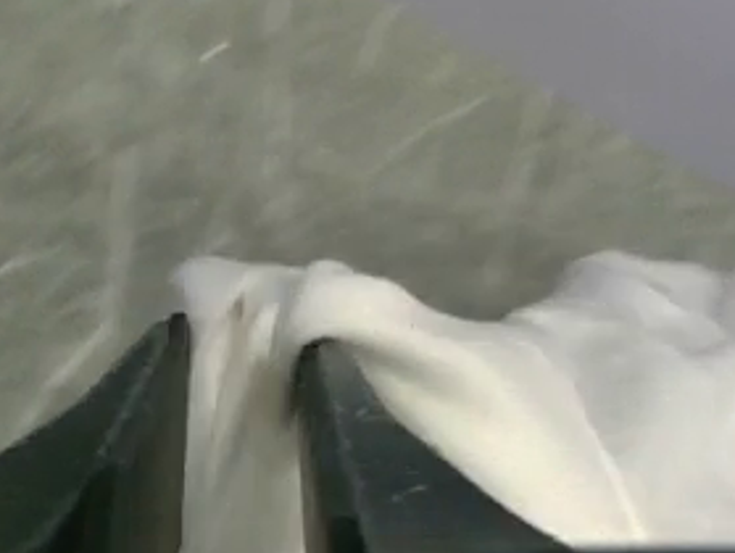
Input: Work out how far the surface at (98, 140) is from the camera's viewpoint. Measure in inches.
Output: 20.2 inches.
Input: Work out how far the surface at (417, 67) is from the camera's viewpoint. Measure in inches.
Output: 26.7 inches.
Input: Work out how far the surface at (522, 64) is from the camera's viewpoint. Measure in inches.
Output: 29.1 inches.
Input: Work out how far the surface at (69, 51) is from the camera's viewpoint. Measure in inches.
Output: 20.1 inches.
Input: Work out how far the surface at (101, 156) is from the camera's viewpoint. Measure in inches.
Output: 20.2 inches.
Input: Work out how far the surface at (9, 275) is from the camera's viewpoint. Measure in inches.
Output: 18.5 inches.
